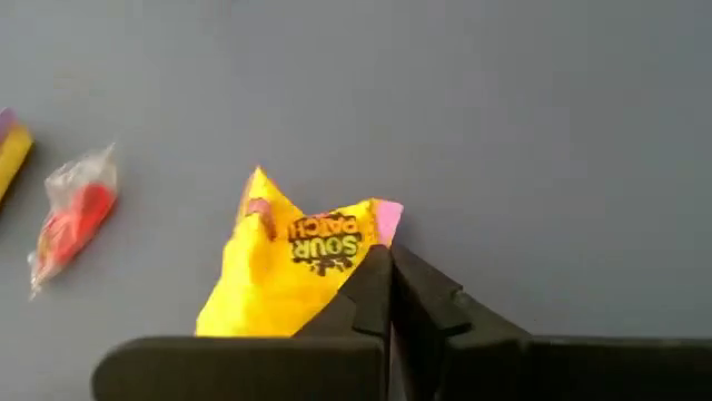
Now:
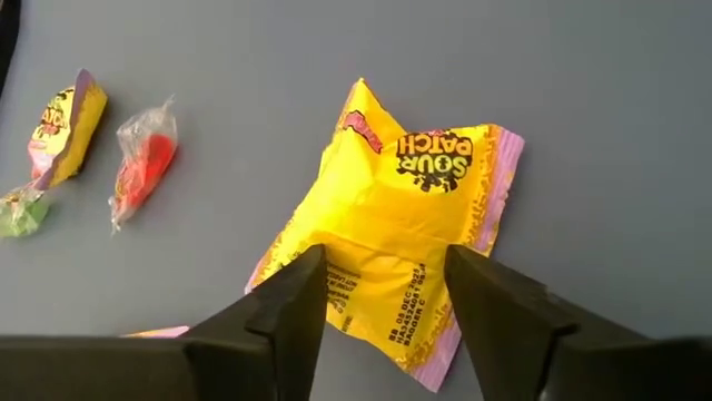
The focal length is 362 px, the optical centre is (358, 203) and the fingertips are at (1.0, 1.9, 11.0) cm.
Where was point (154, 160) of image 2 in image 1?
[88, 213]
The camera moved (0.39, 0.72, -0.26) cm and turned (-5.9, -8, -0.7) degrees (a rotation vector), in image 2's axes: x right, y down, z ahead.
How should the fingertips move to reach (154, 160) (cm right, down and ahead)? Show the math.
Same point in image 1: (88, 213)
Lens distortion: small
Corrected for the turn = (88, 213) rotated by (5.9, 8, 0.7) degrees = (159, 174)
Parallax in y = 174 - 160 = 14 px
Pixels from centre = 174 - 203 = -29 px
Depth = (focal length × move down - pixels from centre × move ahead) / parallax = (362 × 0.72 - (-29) × (-0.26)) / 14 = (260.64 - 7.54) / 14 = 253.1 / 14 = 18.1 cm
Right of the camera ≈ -10.4 cm
Down from the camera ≈ -2.2 cm
Offset = (right, down, depth) - fingertips = (-10.4, -2.2, 18.1) - (1.0, 1.9, 11.0) = (-11.4, -4.1, 7.1) cm
Between the fingers? no
